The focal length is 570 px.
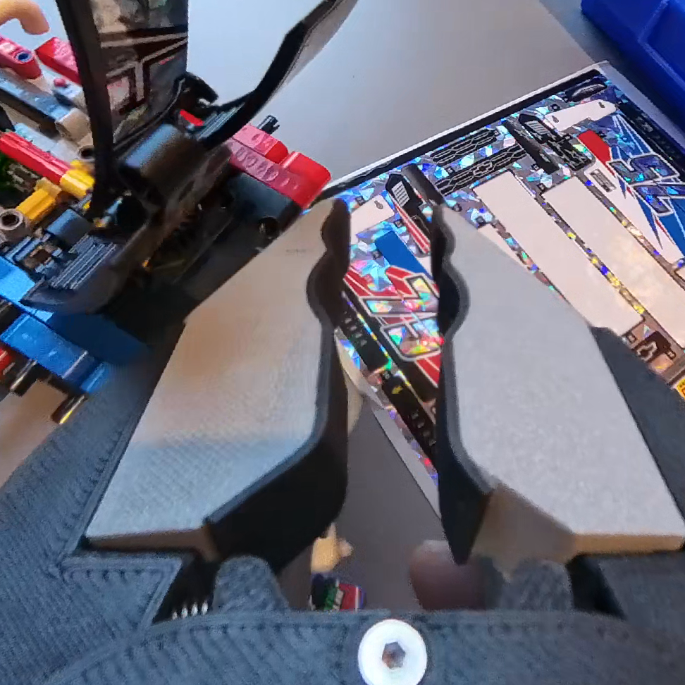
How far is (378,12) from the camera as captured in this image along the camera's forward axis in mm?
265

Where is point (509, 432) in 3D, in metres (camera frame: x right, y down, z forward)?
(0.023, 0.011, 0.076)

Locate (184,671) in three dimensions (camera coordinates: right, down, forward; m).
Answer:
(-0.013, 0.027, 0.055)

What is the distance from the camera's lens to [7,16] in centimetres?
16.8

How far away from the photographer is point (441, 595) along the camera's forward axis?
0.565 feet

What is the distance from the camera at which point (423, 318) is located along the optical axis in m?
0.207

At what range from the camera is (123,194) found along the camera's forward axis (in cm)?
12.2

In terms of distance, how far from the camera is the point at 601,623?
0.054 metres

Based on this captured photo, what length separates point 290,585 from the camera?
0.172 metres

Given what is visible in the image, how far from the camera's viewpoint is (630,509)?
67mm

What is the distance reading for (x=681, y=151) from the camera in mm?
245
